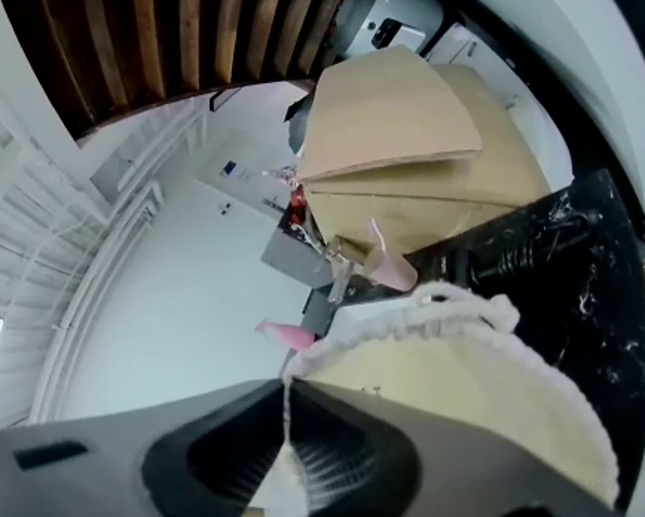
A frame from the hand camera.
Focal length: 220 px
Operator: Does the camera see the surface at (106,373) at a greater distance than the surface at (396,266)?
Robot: Yes.
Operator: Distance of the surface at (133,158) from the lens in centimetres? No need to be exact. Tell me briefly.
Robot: Close to 159 cm.
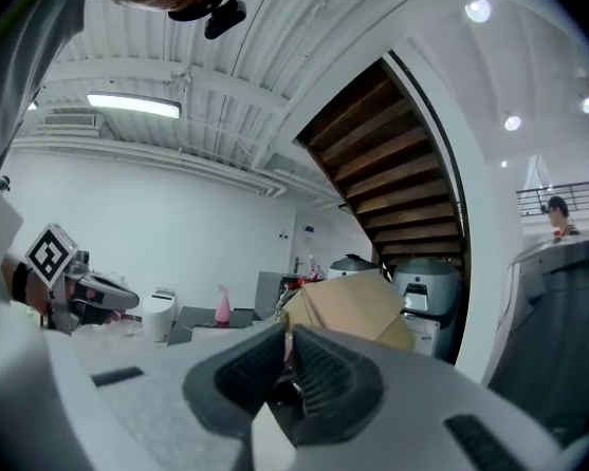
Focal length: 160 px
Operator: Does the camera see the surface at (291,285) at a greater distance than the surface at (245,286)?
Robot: No.
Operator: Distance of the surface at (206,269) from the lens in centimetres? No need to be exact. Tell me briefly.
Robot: Close to 232 cm.
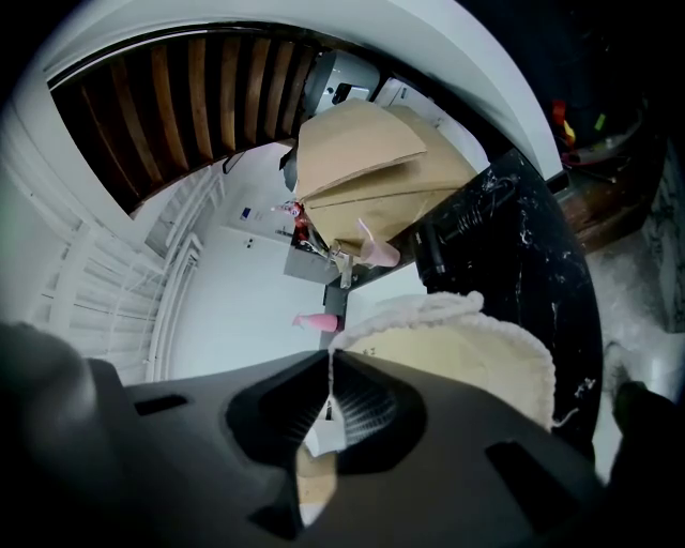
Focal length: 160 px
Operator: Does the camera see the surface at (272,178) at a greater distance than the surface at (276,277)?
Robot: Yes.
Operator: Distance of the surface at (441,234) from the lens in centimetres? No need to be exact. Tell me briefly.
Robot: Close to 27 cm.
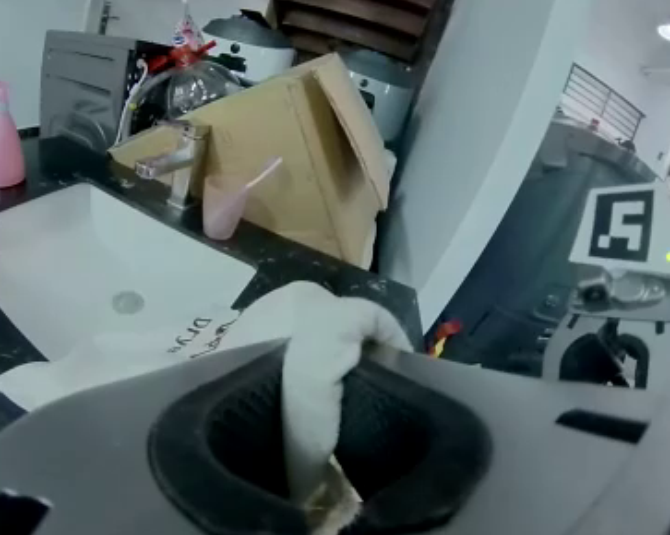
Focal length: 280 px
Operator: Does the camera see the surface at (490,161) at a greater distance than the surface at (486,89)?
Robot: No.
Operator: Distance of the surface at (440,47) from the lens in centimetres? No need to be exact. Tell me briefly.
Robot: Close to 166 cm.
